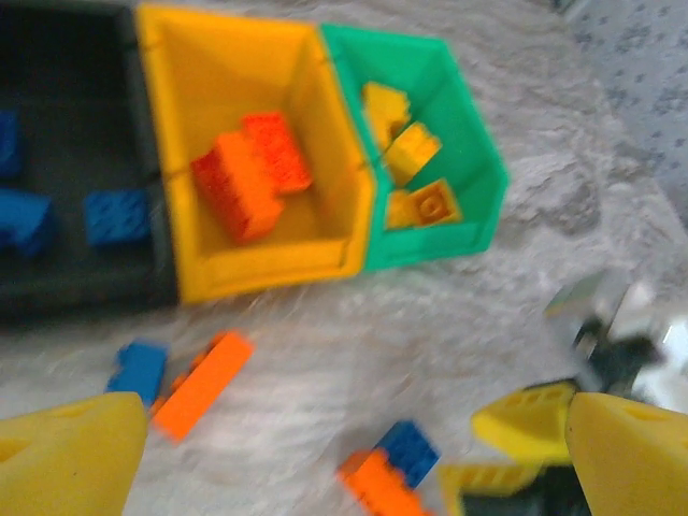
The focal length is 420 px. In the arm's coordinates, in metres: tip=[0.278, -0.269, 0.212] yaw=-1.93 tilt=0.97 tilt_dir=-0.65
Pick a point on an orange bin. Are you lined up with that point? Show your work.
Orange bin: at (269, 269)
Spot straight below the gripper: (232, 450)
Offset right in the picture ≈ 0.005 m
Offset up in the picture ≈ 0.103 m
Picture right, in the arm's axes = (cos(yaw), sin(yaw)) = (cos(-1.93), sin(-1.93)) = (-0.352, -0.936)
Picture up, in the arm's axes = (-sin(yaw), cos(yaw)) = (0.936, -0.352)
Move = offset right × picture right + offset up × picture up = 0.005 × (-0.352, -0.936) + 0.103 × (0.936, -0.352) = (0.095, -0.041) m
Target = tip + move = (0.278, -0.269) + (0.095, -0.041) = (0.373, -0.310) m
Distance to move = √(0.095² + (-0.041)²) = 0.103 m
Lined up (within 0.02 m)? 0.103 ≥ 0.02, so no
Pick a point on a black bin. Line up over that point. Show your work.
Black bin: at (65, 296)
Spot straight below the gripper: (232, 450)
Offset right in the picture ≈ -0.100 m
Offset up in the picture ≈ 0.070 m
Picture right, in the arm's axes = (cos(yaw), sin(yaw)) = (cos(-1.93), sin(-1.93)) = (-0.352, -0.936)
Picture up, in the arm's axes = (-sin(yaw), cos(yaw)) = (0.936, -0.352)
Move = offset right × picture right + offset up × picture up = -0.100 × (-0.352, -0.936) + 0.070 × (0.936, -0.352) = (0.101, 0.069) m
Target = tip + move = (0.278, -0.269) + (0.101, 0.069) = (0.379, -0.200) m
Distance to move = √(0.101² + 0.069²) = 0.122 m
Lined up already (within 0.02 m)? 0.122 ≥ 0.02, so no
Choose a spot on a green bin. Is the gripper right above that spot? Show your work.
Green bin: at (430, 245)
Spot straight below the gripper: (232, 450)
Offset right in the picture ≈ 0.125 m
Offset up in the picture ≈ 0.143 m
Picture right, in the arm's axes = (cos(yaw), sin(yaw)) = (cos(-1.93), sin(-1.93)) = (-0.352, -0.936)
Picture up, in the arm's axes = (-sin(yaw), cos(yaw)) = (0.936, -0.352)
Move = offset right × picture right + offset up × picture up = 0.125 × (-0.352, -0.936) + 0.143 × (0.936, -0.352) = (0.090, -0.167) m
Target = tip + move = (0.278, -0.269) + (0.090, -0.167) = (0.368, -0.436) m
Distance to move = √(0.090² + (-0.167)²) = 0.190 m
Lined up (within 0.02 m)? 0.190 ≥ 0.02, so no
